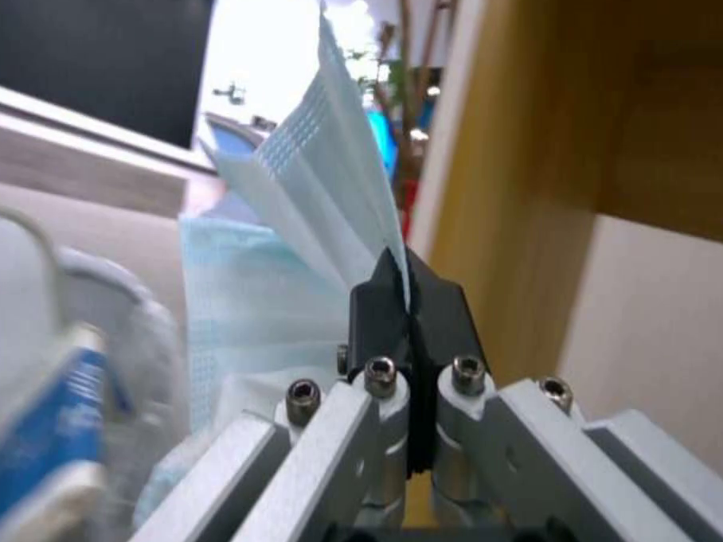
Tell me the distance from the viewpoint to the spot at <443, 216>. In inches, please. 14.3in
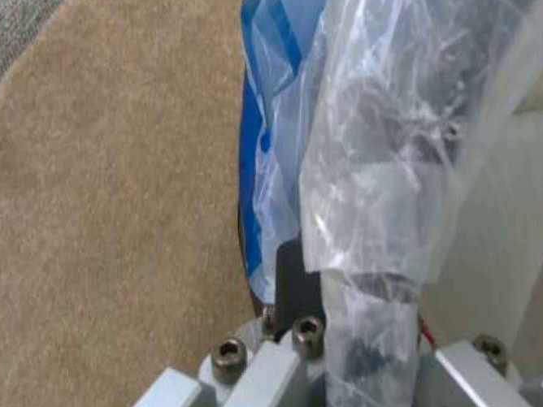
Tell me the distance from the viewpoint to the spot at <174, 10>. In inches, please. 19.6in
